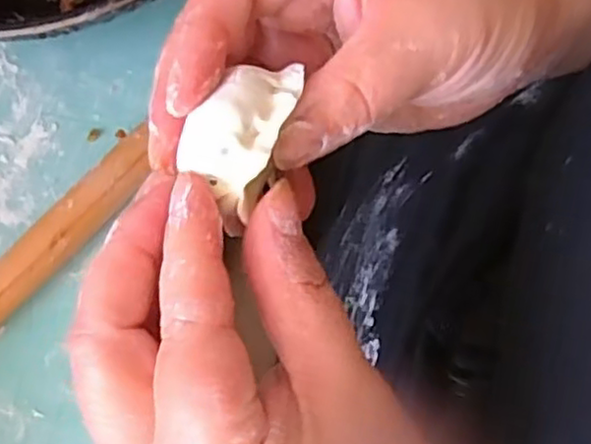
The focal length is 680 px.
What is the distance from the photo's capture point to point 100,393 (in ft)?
0.495

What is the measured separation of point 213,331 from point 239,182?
3.9 cm

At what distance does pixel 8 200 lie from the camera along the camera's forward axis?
0.382 meters

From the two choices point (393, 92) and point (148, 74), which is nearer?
point (393, 92)

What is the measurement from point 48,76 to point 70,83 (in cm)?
1.4

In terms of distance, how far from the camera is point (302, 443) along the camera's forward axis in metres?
0.147

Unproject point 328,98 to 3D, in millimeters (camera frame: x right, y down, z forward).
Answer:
(8, -31, 181)

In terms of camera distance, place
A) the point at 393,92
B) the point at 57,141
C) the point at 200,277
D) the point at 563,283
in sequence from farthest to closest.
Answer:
the point at 57,141 → the point at 563,283 → the point at 393,92 → the point at 200,277

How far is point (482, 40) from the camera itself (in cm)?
19.4

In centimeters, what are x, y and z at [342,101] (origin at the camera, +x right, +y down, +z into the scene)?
(1.1, -3.0, 18.2)

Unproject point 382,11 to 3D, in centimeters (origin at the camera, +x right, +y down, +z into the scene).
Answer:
(2.2, -5.5, 18.8)

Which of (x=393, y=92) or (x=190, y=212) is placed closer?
(x=190, y=212)

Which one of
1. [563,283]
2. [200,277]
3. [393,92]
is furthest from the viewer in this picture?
[563,283]

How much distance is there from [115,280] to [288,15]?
0.301 ft

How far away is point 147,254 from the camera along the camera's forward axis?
163mm

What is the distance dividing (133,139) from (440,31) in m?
0.224

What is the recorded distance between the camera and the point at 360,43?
18.6 centimetres

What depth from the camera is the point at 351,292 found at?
335 millimetres

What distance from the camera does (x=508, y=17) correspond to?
7.79 inches

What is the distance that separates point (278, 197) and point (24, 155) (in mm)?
273

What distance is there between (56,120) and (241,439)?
1.006ft

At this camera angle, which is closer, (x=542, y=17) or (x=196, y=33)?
(x=196, y=33)

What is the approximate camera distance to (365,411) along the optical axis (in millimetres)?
161
